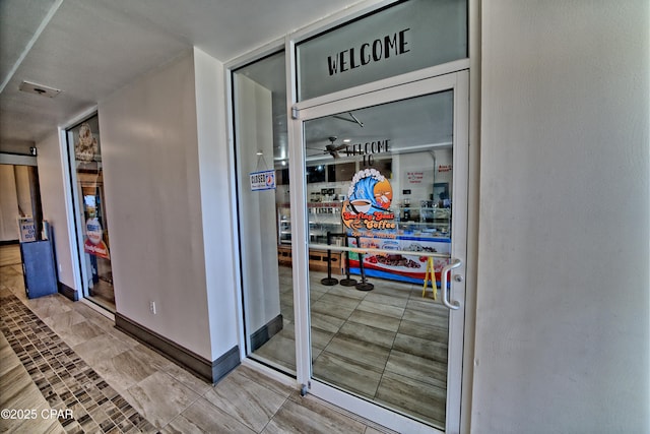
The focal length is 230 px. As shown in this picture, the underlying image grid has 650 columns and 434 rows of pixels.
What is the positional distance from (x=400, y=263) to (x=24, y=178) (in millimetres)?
12271

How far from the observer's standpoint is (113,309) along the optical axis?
309cm

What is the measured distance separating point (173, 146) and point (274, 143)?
2.77 ft

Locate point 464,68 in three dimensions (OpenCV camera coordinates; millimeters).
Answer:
(709, -753, 1168)

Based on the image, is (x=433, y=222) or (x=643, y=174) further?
(x=433, y=222)

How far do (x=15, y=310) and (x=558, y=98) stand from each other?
613cm

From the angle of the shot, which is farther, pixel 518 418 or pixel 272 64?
pixel 272 64

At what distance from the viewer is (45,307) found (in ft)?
11.1

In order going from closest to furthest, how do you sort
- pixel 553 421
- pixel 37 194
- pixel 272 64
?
pixel 553 421
pixel 272 64
pixel 37 194

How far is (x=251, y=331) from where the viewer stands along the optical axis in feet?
7.26

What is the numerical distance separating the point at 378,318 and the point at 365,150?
2.07 metres

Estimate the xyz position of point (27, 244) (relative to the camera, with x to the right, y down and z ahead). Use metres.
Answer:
(-4.74, 0.44, 3.67)

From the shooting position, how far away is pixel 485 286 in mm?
1141

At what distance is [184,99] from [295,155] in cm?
103

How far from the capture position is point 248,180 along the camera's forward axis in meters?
2.10

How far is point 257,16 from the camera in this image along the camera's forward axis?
1.44 metres

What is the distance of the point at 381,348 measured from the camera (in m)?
2.28

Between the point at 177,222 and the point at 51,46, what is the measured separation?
56.7 inches

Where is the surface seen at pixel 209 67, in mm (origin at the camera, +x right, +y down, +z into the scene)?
(-925, -1197, 1844)

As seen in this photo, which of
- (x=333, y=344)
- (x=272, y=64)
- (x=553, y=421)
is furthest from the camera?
(x=333, y=344)

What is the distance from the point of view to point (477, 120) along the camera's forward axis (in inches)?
45.3

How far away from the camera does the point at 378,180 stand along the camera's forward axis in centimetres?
152

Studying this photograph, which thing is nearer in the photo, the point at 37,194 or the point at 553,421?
the point at 553,421
